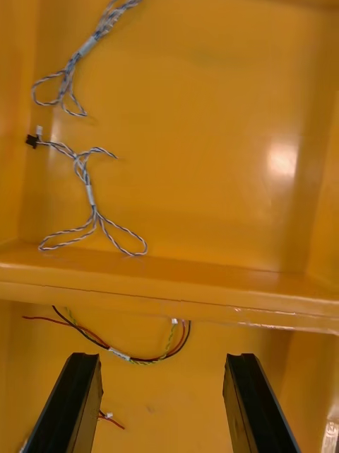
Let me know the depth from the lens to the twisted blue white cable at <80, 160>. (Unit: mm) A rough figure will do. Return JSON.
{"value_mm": 271}

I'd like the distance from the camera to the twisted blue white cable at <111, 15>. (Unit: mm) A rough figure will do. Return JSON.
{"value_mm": 256}

